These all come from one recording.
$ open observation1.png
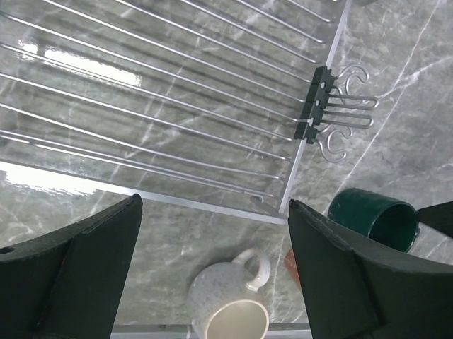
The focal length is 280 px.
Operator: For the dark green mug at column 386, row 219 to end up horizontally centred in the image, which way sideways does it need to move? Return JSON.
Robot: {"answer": "left"}
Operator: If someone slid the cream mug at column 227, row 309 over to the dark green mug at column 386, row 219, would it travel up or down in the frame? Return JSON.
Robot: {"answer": "up"}
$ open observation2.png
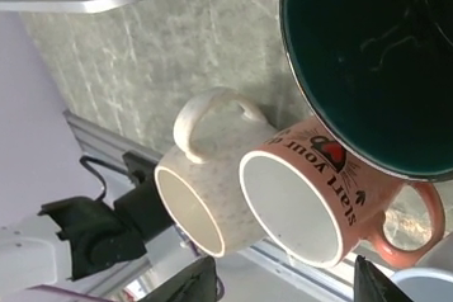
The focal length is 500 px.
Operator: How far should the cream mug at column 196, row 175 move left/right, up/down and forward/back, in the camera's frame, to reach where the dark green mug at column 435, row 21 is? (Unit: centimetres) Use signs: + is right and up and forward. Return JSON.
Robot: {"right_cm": 12.7, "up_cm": 6.1, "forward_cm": -10.6}
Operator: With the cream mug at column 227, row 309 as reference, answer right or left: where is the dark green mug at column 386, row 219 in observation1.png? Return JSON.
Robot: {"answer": "right"}
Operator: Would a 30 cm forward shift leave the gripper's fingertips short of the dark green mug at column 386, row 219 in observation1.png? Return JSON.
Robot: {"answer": false}
